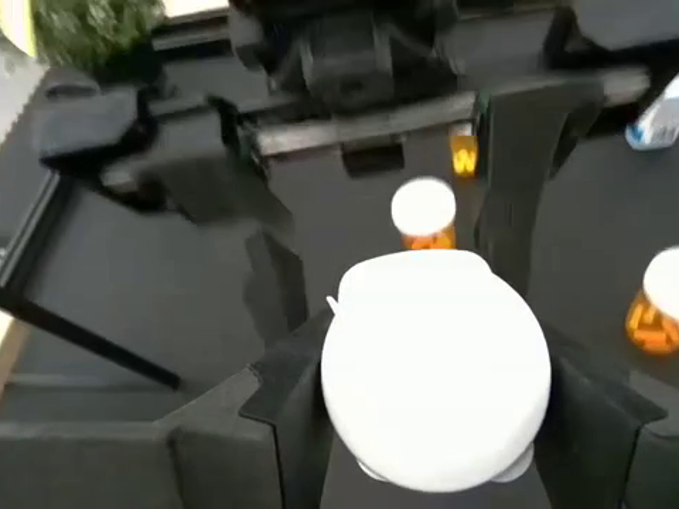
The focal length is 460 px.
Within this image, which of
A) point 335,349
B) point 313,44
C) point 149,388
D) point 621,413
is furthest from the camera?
point 149,388

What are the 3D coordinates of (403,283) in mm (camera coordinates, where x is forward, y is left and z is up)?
(87, -12, -6)

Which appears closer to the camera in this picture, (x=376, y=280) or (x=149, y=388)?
(x=376, y=280)

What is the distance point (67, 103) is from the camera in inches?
4.96

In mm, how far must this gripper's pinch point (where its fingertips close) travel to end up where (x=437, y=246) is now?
225

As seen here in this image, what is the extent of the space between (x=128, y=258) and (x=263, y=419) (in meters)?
0.449

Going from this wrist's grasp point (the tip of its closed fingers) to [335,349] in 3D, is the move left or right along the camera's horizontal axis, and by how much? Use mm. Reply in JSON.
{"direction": "left", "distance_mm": 21}

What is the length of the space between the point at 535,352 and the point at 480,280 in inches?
0.65

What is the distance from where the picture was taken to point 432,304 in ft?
0.267

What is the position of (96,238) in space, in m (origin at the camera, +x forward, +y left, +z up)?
(0.492, 0.248, 0.017)

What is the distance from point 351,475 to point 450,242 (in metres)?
0.176

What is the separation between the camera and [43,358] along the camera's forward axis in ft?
1.406

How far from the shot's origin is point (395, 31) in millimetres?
119

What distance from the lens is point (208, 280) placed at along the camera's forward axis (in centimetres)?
42.4

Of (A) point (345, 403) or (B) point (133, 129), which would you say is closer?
(A) point (345, 403)

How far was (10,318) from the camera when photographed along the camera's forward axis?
255 millimetres

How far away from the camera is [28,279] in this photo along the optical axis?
48.8 cm

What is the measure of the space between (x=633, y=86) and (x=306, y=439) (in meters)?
0.128

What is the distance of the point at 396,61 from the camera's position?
0.124 metres

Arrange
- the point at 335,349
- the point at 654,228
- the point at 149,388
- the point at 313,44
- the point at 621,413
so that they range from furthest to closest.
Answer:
the point at 149,388
the point at 654,228
the point at 313,44
the point at 335,349
the point at 621,413

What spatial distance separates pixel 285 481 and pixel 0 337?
9.76 inches

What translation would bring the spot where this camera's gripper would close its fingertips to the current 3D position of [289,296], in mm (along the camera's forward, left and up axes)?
(25, 34, 8)

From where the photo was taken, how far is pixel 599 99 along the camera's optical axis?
112mm

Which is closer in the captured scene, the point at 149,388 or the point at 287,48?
the point at 287,48

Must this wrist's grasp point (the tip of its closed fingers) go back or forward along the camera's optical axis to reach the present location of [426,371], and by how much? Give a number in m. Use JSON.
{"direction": "back", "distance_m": 0.033}

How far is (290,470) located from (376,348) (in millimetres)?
23

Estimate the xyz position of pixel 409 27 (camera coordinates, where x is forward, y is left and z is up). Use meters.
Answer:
(0.121, -0.019, 0.060)
